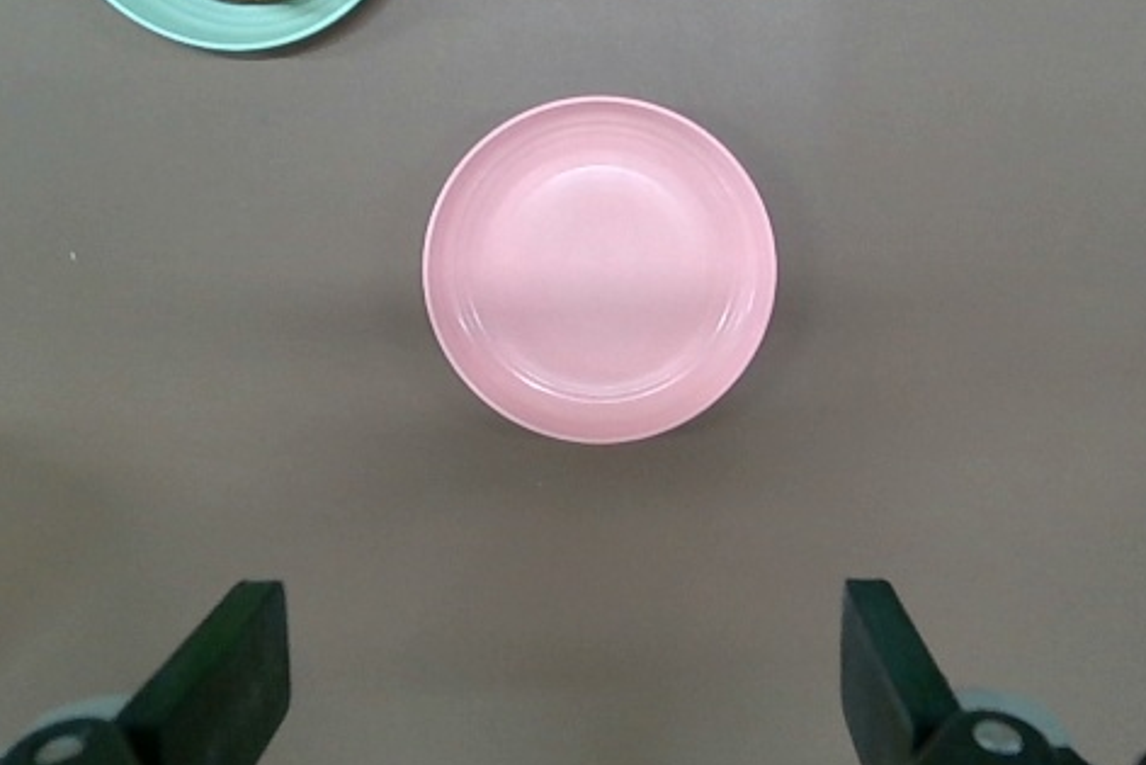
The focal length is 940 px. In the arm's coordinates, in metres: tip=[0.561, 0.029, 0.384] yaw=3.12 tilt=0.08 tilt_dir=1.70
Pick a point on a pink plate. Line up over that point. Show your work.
Pink plate: at (600, 246)
Where the gripper would land: (600, 238)
Error right in the image ≈ 0.000 m
Error up in the image ≈ -0.005 m
Image right, in the arm's axes = (cos(yaw), sin(yaw)) = (cos(3.12), sin(3.12)) = (-1.000, 0.022)
Image up, in the arm's axes = (-sin(yaw), cos(yaw)) = (-0.022, -1.000)
Move = error right × image right + error up × image up = 0.000 × (-1.000, 0.022) + (-0.005) × (-0.022, -1.000) = (0.000, 0.005) m
Goal = tip + move = (0.561, 0.029) + (0.000, 0.005) = (0.561, 0.034) m
Distance to move = √(0.000² + 0.005²) = 0.005 m
Lined up before moving (within 0.02 m)? 0.005 < 0.02, so yes
